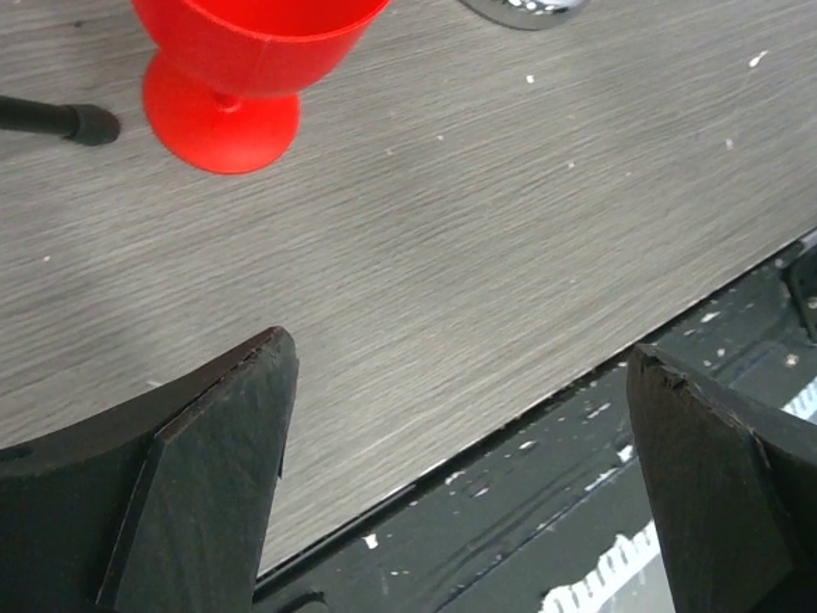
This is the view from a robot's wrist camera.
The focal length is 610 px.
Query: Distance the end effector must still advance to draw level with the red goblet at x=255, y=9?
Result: around 158mm
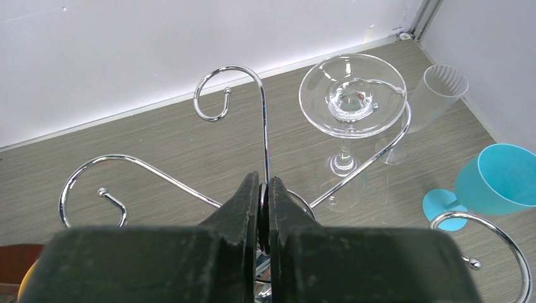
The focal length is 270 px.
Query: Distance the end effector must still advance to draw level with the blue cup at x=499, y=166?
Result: around 141mm
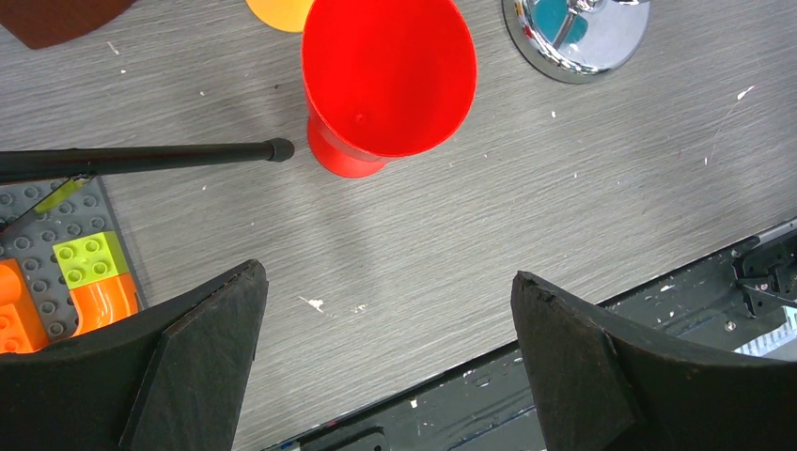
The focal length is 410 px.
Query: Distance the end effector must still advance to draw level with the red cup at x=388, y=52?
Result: around 146mm
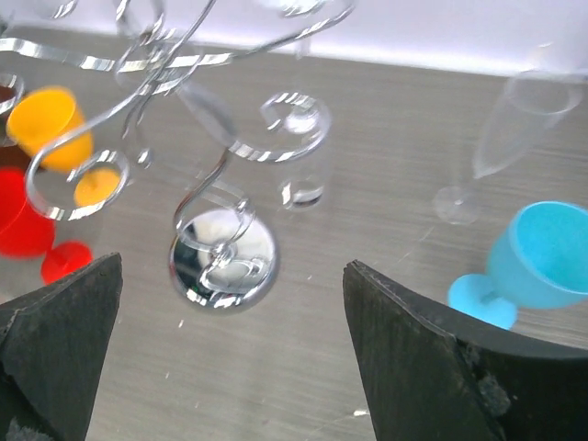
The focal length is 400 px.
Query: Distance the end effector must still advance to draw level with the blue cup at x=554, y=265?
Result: around 126mm
